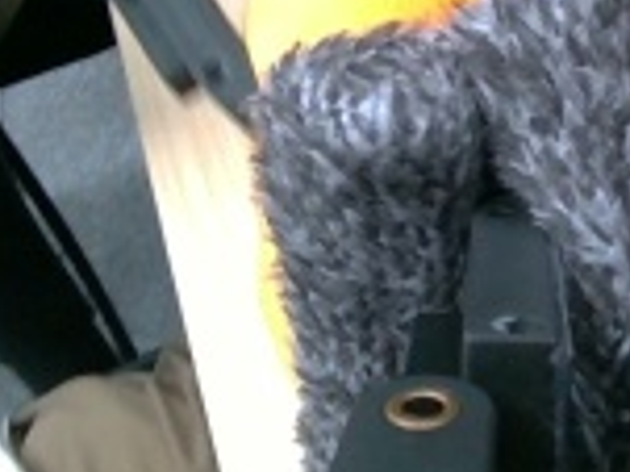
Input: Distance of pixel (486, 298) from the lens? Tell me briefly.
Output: Approximately 7.6 centimeters.
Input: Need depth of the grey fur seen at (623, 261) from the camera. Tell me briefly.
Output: Depth: 8.2 centimeters.
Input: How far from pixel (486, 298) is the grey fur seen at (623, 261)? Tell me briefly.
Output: Just about 1.6 centimeters.
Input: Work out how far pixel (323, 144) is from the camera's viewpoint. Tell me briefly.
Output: Its depth is about 9.1 centimeters.
